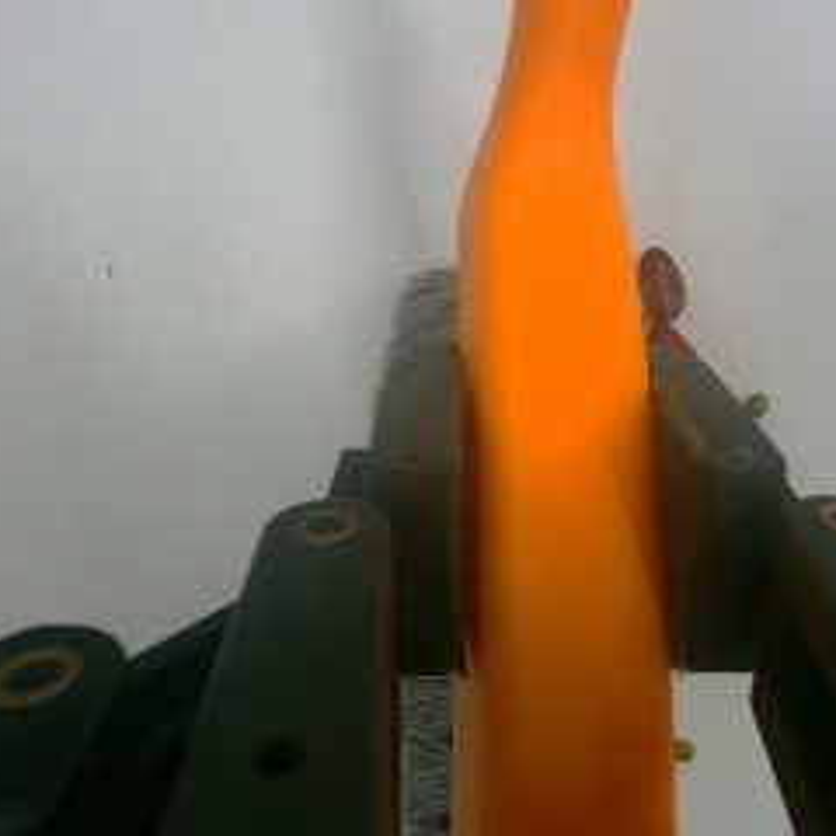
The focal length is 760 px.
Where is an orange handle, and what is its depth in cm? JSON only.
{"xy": [566, 687], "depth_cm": 7.9}
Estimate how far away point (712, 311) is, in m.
0.172
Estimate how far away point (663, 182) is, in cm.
18.1
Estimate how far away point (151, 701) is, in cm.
6.4
